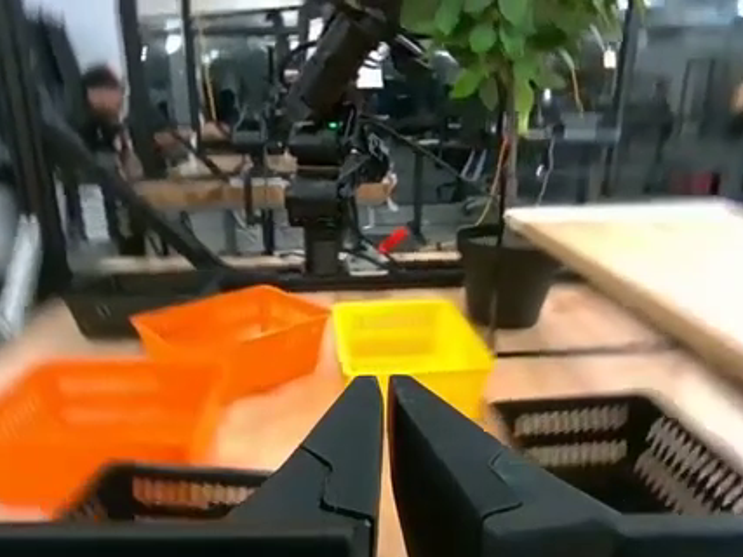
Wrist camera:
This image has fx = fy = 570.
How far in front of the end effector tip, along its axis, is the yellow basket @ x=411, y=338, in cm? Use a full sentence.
The axial distance from the jaws to the yellow basket @ x=411, y=338 is 41.4 centimetres.
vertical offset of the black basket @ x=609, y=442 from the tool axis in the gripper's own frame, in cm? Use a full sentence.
The TCP, moving up or down in gripper coordinates to center on the black basket @ x=609, y=442, needs to go 16.0 centimetres down.
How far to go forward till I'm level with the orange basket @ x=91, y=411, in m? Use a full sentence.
Along where the gripper points, the separation between its tips and the orange basket @ x=91, y=411 is 0.290 metres.
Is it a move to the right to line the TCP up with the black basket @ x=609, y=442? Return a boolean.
True
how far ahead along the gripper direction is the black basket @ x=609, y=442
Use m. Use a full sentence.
Counting only the direction the gripper points, the black basket @ x=609, y=442 is ahead of the jaw tips by 0.231 metres.
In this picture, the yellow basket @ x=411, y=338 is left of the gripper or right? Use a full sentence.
To reach the yellow basket @ x=411, y=338, the hand has to go right.
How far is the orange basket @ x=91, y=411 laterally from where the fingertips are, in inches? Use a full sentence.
I need to move sideways to line up with the orange basket @ x=91, y=411, and the move is 8.0 inches to the left.
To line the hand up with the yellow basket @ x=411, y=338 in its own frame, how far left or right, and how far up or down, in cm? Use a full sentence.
Aligning the claw with the yellow basket @ x=411, y=338 in the tool frame takes 5.7 centimetres to the right and 16.2 centimetres down.
